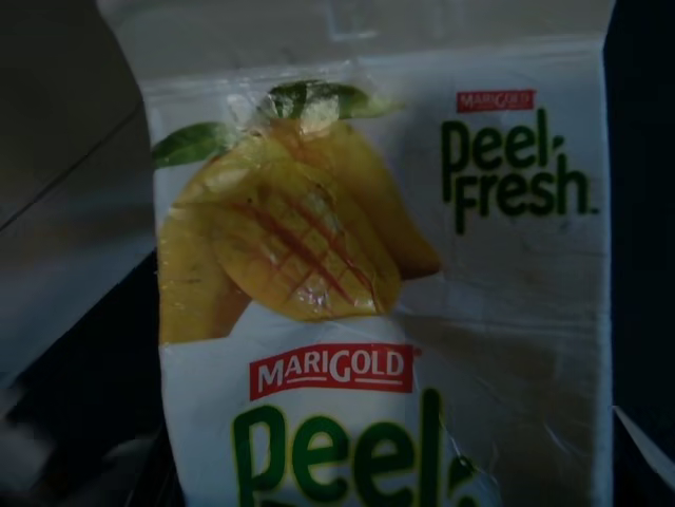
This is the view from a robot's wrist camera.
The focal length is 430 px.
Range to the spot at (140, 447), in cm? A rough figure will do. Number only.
6
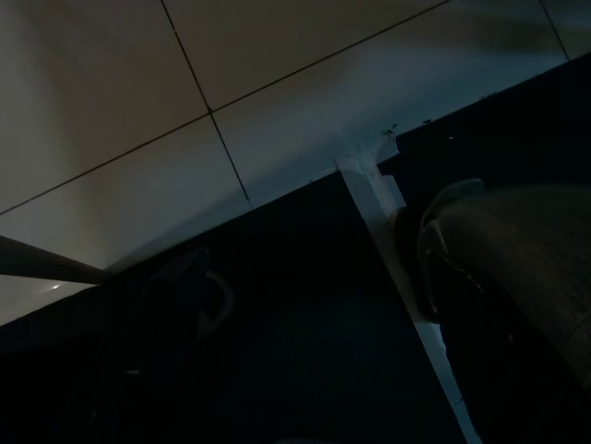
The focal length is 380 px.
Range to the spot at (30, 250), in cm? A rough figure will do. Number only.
43
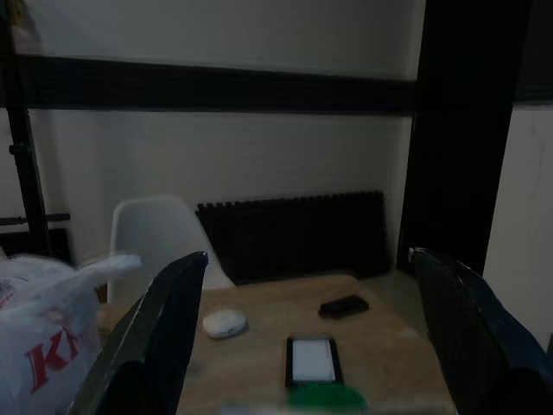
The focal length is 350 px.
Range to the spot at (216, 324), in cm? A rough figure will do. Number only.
61
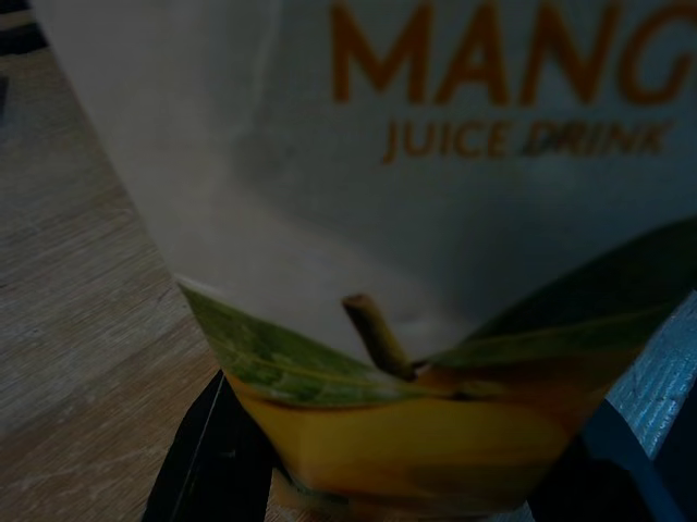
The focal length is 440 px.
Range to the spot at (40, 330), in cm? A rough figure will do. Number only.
16
